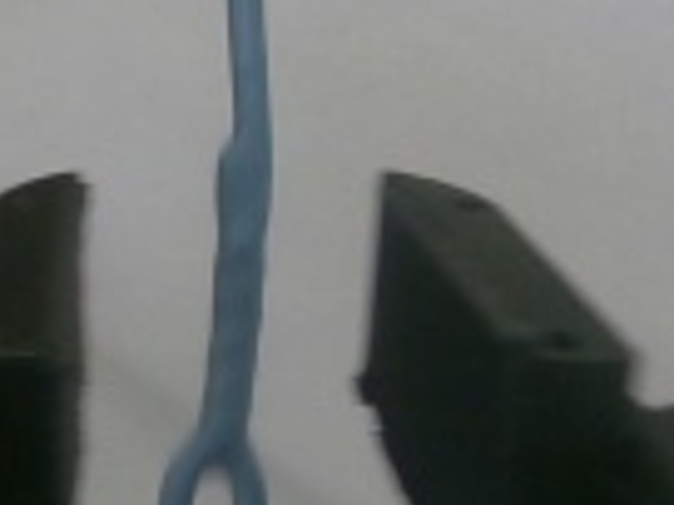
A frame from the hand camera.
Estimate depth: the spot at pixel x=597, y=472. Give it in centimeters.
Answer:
Its depth is about 8.1 centimeters.
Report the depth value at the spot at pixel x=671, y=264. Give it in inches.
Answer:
Roughly 9.5 inches.
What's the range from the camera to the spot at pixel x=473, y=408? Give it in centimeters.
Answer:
Maybe 8.5 centimeters.
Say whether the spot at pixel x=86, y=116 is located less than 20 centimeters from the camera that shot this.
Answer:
No.
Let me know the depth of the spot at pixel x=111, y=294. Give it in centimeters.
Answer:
Looks like 23.5 centimeters.
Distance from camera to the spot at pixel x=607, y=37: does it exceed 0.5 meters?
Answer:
No.
